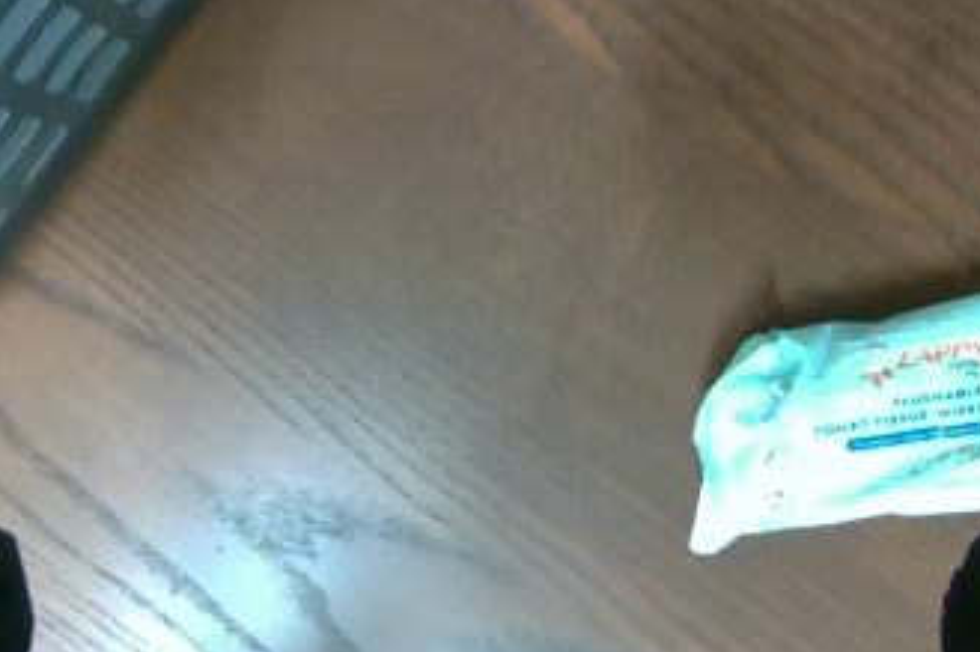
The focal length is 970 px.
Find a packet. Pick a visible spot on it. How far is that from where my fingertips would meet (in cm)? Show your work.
Where the fingertips would meet: pixel (470, 588), depth ≈ 9.5 cm
Packet: pixel (868, 418), depth ≈ 32.5 cm
Forward = object depth - fingertip depth = 32.5 - 9.5 = 23.0 cm
Right of the fingertips ≈ 13.2 cm
Down from the fingertips ≈ 2.4 cm
Distance = sqrt(forward^2 + right^2 + down^2) = sqrt(23.0^2 + 13.2^2 + 2.4^2) = 26.6 cm
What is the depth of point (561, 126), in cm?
37.3
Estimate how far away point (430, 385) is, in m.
0.370
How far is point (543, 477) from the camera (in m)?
0.366
